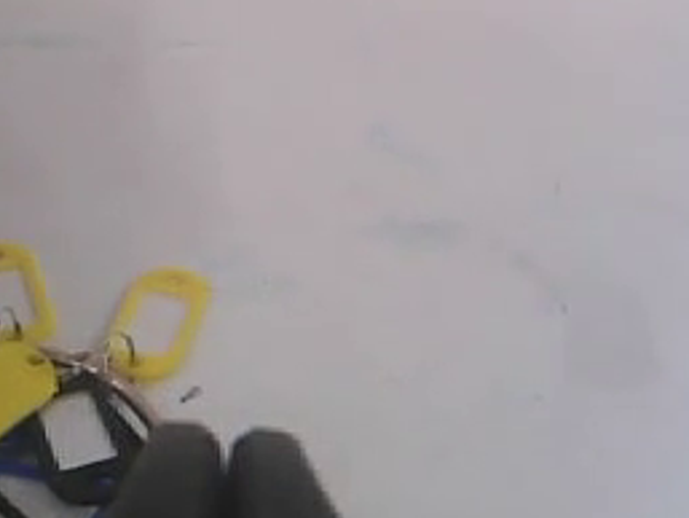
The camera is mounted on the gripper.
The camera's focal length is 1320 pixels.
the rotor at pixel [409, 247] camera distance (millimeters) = not in the image
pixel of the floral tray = not in view
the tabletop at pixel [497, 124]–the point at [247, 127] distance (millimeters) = 89
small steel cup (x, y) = not in the image
